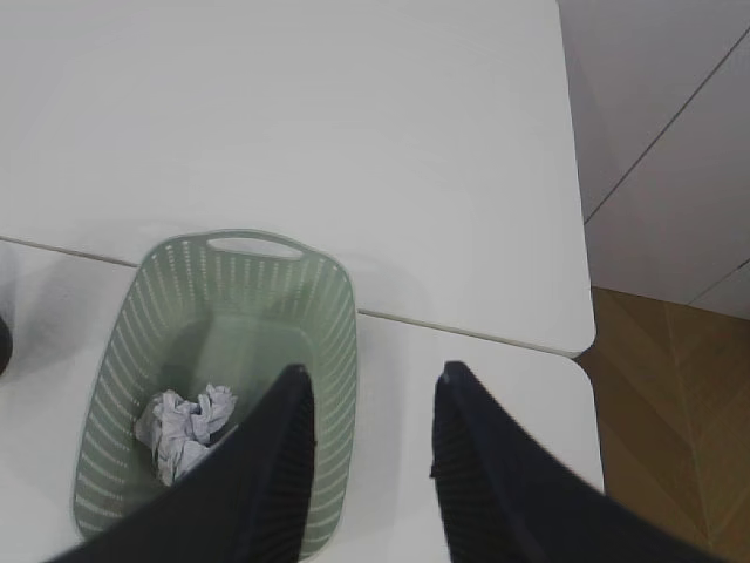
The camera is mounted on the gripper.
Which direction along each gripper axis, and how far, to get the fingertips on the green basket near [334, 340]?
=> left 2.4 centimetres / down 16.5 centimetres / forward 27.5 centimetres
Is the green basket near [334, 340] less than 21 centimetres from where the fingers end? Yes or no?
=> no
